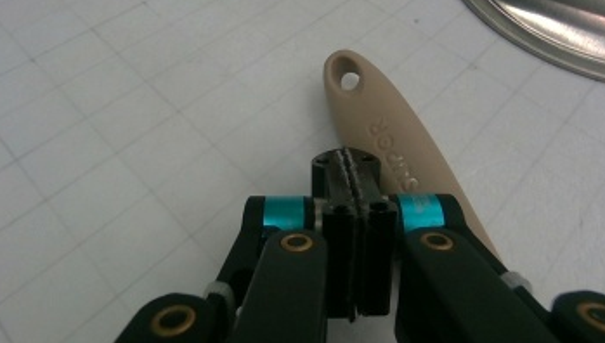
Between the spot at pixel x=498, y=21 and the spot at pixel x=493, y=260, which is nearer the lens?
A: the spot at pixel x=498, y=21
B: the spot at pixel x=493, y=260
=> B
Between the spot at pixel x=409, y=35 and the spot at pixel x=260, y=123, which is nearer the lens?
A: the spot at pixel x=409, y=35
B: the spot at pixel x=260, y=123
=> B
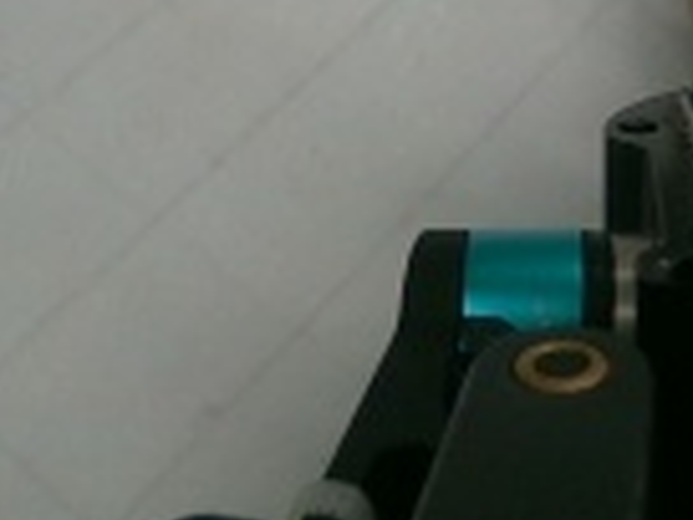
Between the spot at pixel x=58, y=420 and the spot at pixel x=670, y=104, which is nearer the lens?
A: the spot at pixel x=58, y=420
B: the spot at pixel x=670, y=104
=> B
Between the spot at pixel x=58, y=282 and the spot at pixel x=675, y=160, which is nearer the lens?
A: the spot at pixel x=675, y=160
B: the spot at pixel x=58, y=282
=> A
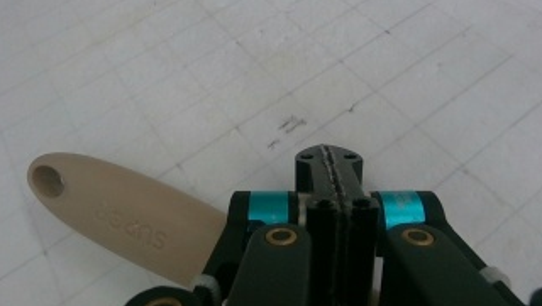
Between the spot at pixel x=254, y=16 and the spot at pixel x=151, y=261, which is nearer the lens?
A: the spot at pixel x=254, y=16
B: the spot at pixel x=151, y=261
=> B
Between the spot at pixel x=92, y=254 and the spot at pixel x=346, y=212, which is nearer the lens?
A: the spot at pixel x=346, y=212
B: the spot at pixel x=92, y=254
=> A
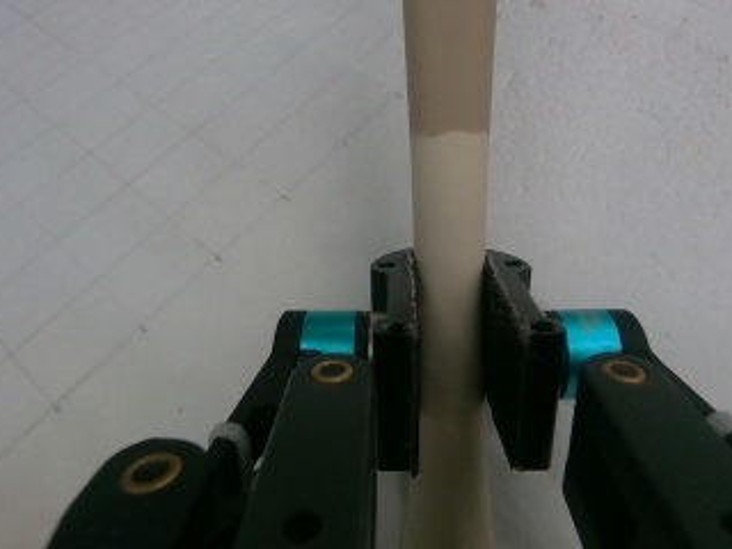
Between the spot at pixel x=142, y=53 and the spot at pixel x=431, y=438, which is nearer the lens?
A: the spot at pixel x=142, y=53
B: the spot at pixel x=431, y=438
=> B
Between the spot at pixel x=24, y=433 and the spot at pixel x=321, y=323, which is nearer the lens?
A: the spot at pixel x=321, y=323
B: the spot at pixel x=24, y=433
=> A
